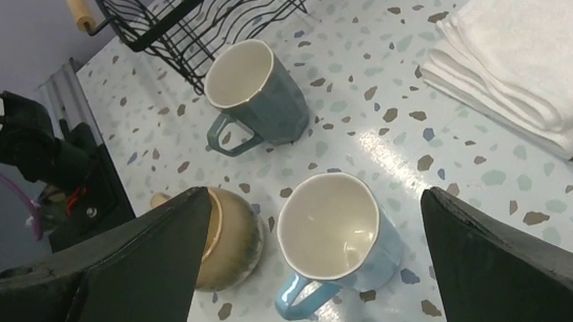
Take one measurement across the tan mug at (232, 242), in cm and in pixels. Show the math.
Physical span: about 8.9 cm
Endpoints: (227, 288), (239, 196)
Span in pixels = sqrt((239 - 227)^2 + (288 - 196)^2) = 93 px
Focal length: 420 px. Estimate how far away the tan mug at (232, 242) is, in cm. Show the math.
Depth = focal length * physical span / span in pixels = 420 * 8.9 / 93 = 40.2 cm
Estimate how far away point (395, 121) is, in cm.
45.3
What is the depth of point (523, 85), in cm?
37.1
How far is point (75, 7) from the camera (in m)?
0.437
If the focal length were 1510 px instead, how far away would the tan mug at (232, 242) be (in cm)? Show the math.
Depth = focal length * physical span / span in pixels = 1510 * 8.9 / 93 = 144.5 cm
